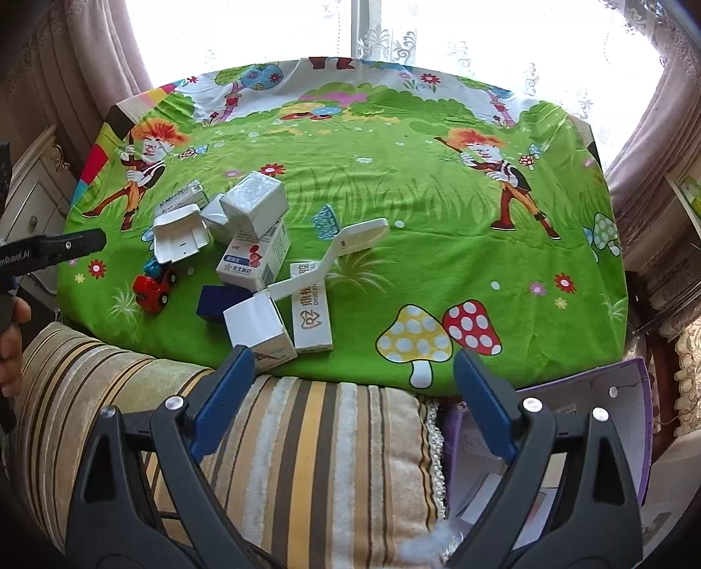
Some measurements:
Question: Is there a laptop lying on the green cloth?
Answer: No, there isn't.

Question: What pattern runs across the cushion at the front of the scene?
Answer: Stripes

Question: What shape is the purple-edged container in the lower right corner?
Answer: It is a rectangular, open-topped box.

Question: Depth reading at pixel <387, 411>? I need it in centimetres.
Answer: Around 16.6 centimeters

